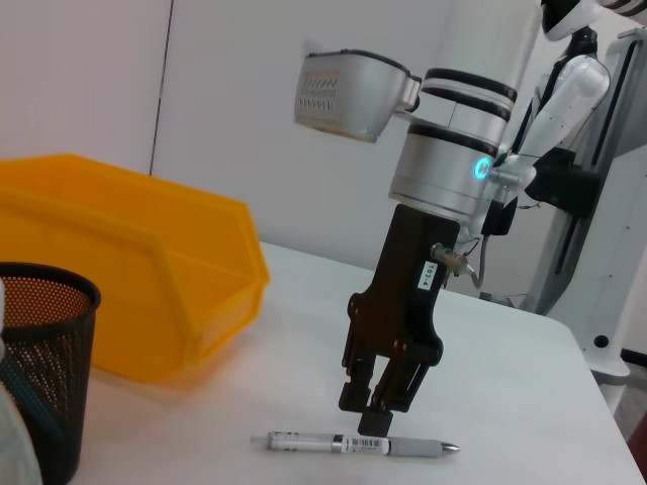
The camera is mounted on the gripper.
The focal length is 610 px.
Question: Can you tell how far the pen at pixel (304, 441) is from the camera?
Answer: 40.9cm.

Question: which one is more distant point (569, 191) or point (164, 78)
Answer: Point (569, 191).

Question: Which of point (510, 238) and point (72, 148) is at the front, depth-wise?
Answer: Point (72, 148).

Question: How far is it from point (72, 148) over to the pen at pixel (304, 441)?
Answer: 45.4cm.

